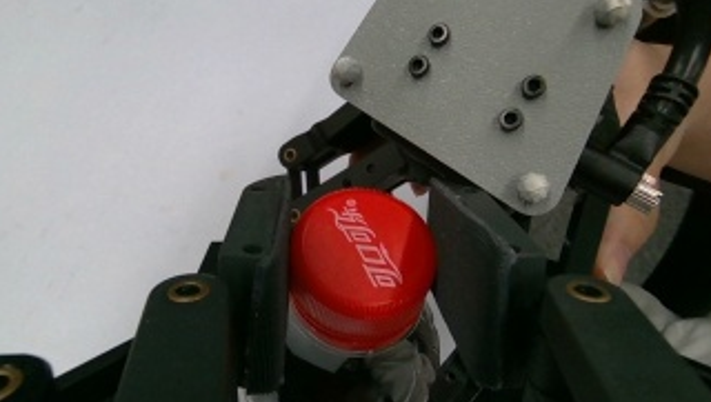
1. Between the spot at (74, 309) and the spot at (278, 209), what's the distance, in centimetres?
23.7
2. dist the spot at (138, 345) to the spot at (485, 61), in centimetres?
8.6
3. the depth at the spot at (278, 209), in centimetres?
9.7
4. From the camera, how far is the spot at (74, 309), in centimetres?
27.0
